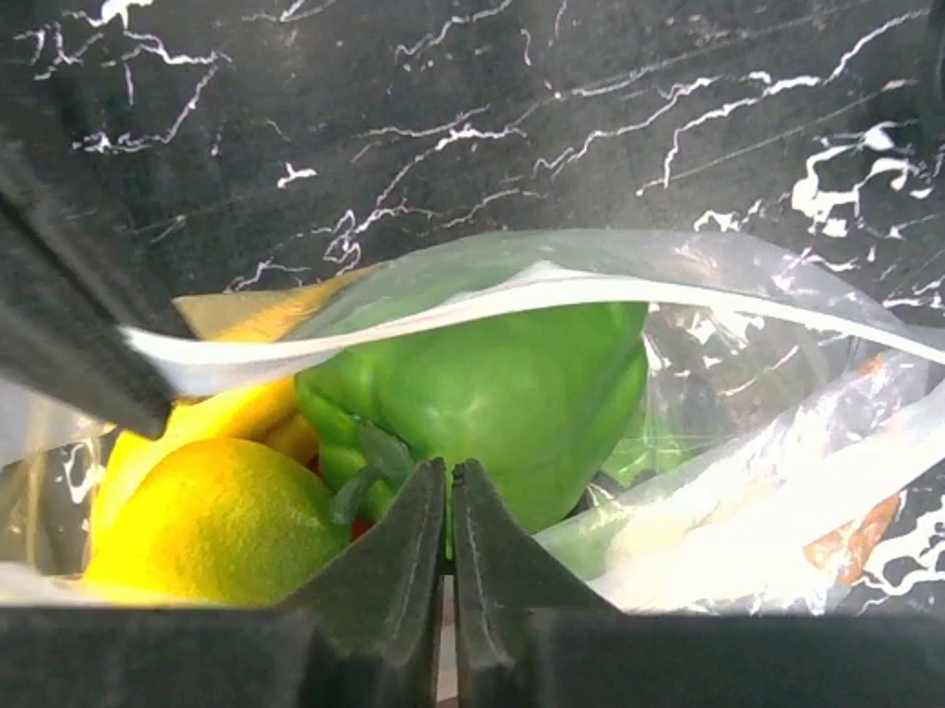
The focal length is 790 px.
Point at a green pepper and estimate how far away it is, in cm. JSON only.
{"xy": [505, 390], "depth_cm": 16.2}
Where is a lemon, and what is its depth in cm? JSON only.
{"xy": [221, 536], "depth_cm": 16.3}
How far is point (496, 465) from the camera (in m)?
0.164
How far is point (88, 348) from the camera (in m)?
0.102
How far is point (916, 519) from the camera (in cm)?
27.7
